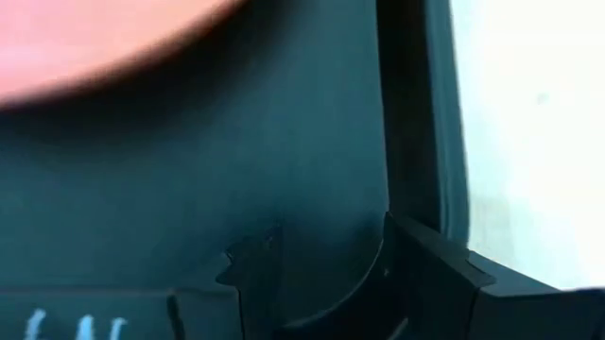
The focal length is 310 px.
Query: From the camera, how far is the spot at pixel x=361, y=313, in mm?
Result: 109 millimeters
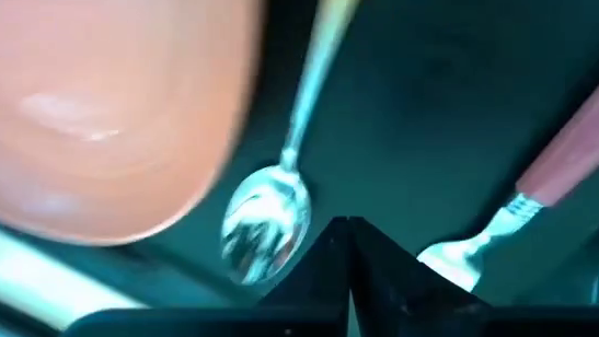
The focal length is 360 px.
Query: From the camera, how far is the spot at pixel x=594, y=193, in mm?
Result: 109 millimeters
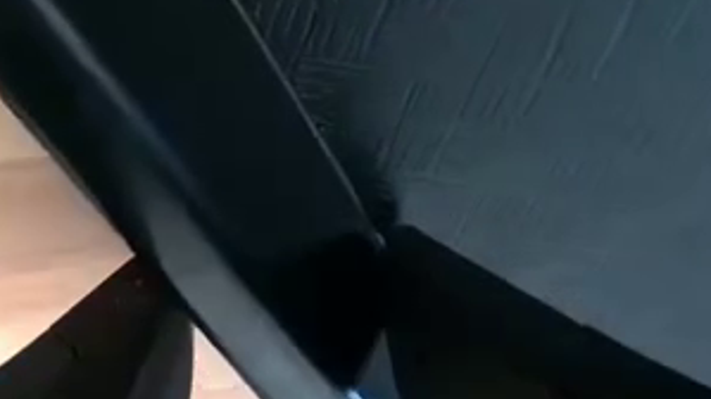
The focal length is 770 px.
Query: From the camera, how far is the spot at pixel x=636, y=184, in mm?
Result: 123 millimeters
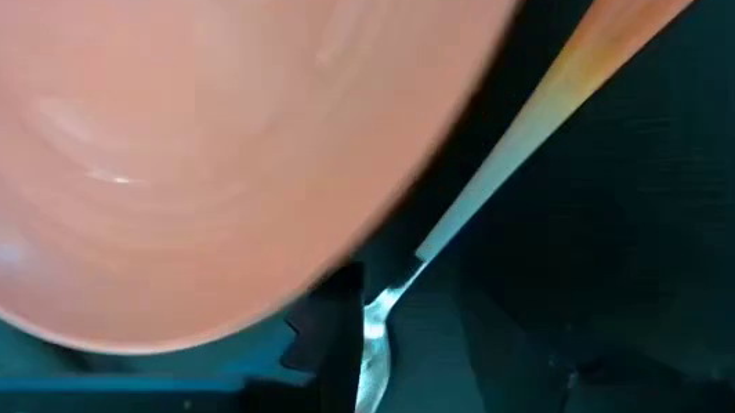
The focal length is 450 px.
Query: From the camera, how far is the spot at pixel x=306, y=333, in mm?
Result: 70 millimeters
